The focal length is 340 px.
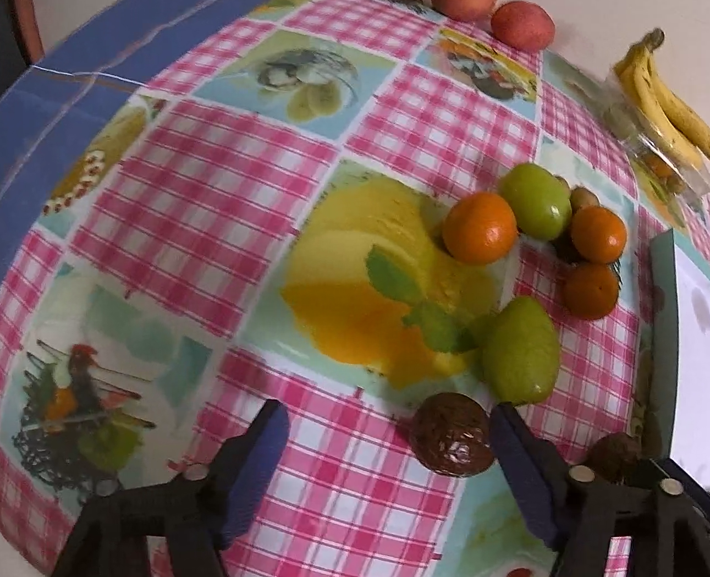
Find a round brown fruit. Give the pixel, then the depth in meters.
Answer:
(452, 441), 0.117 meters

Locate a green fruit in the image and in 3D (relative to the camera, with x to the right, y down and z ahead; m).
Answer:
(521,350), at (0.072, 0.026, 0.132)

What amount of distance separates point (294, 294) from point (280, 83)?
15.9 cm

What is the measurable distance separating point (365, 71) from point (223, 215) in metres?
0.16

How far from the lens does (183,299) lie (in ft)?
0.48

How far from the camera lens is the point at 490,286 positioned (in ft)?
0.58

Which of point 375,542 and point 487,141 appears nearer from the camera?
point 375,542

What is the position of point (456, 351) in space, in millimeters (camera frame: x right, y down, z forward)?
(50, 31, 161)

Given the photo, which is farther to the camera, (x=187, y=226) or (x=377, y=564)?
(x=187, y=226)

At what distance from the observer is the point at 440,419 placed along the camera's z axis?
0.12 m

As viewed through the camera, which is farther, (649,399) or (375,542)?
(649,399)

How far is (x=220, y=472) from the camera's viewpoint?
68 mm

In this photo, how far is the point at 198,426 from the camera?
12.8cm

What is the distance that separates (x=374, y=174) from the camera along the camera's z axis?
0.19 meters

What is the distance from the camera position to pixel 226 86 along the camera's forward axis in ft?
0.65

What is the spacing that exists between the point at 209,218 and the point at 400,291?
0.348ft

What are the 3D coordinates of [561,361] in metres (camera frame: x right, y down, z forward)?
(0.122, 0.042, 0.169)

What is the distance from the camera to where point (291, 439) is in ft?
0.44

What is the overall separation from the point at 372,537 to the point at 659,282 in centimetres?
27.9
